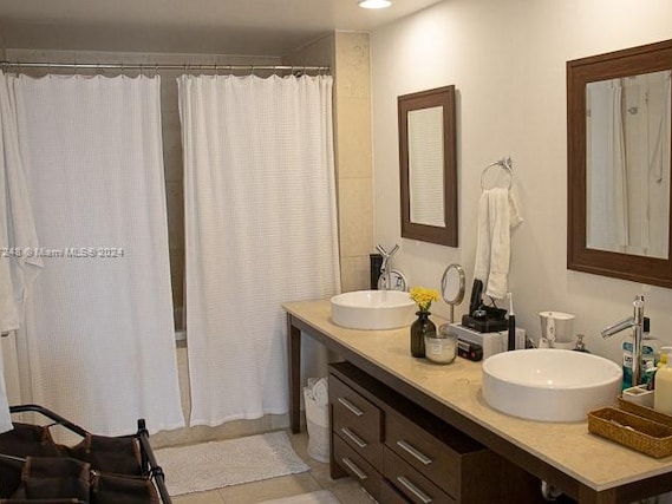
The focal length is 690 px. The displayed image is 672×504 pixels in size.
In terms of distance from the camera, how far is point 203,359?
3.72 meters

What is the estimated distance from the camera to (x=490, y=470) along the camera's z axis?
88.4 inches

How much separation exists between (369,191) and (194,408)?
1.53 metres

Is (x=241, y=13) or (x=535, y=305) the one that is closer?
(x=535, y=305)

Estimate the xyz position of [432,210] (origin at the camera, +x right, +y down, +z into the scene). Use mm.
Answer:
(468, -200, 3357)

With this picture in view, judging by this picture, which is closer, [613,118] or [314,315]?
[613,118]

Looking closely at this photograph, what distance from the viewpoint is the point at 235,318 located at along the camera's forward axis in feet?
12.2

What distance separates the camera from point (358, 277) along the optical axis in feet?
13.1

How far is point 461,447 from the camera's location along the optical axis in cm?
226

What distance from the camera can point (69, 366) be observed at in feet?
11.3

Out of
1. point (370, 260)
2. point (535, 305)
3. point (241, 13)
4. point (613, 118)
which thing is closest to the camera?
point (613, 118)

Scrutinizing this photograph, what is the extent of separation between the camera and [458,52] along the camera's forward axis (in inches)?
121

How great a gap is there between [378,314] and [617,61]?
4.78 ft

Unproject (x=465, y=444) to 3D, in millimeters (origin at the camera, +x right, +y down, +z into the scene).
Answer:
(428, 635, 2289)

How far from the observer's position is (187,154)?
358cm

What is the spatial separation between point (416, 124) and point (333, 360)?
4.70 ft

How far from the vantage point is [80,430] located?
8.47 ft

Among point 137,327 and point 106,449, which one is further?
point 137,327

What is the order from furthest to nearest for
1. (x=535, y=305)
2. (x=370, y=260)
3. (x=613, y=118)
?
(x=370, y=260)
(x=535, y=305)
(x=613, y=118)

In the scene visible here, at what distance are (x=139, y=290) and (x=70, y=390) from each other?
60 cm

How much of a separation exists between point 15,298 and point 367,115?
2027mm

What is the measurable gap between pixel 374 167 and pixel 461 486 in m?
2.08

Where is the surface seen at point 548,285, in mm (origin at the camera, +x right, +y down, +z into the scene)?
(810, 126, 2643)
